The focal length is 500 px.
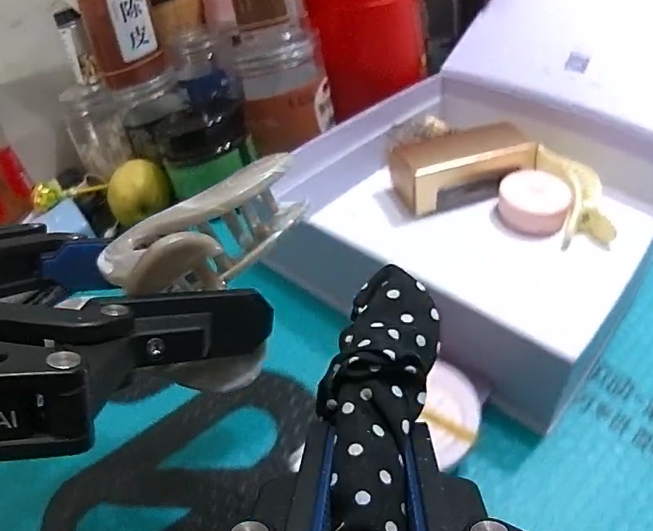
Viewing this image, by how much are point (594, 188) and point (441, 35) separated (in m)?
0.24

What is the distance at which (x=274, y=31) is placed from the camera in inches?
14.11

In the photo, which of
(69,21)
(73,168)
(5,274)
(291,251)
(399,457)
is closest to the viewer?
(399,457)

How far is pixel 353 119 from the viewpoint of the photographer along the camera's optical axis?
1.160 feet

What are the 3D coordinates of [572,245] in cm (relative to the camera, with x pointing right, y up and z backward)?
(16.2, 1.5, -29.9)

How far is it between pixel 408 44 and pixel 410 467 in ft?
1.24

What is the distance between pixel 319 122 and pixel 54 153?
11.18 inches

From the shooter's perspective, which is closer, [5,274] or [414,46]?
[5,274]

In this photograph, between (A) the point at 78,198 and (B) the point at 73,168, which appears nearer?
(A) the point at 78,198

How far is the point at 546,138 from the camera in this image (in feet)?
1.18

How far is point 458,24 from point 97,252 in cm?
42.5

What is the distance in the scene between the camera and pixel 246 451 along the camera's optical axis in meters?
0.23

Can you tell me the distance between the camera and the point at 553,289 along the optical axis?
10.86 inches

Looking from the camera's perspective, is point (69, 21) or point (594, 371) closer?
point (594, 371)

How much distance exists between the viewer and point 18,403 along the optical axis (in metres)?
0.08

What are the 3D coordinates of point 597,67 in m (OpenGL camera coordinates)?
(0.208, 0.161, -0.327)

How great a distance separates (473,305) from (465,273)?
0.314ft

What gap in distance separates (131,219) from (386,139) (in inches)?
8.40

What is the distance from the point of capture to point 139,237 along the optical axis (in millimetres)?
162

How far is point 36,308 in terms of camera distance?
0.331 ft

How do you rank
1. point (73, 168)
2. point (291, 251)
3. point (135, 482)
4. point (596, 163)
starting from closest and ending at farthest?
point (135, 482)
point (291, 251)
point (596, 163)
point (73, 168)

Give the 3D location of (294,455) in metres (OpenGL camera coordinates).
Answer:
(-0.017, -0.091, -0.227)

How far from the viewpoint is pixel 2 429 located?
7.4 centimetres
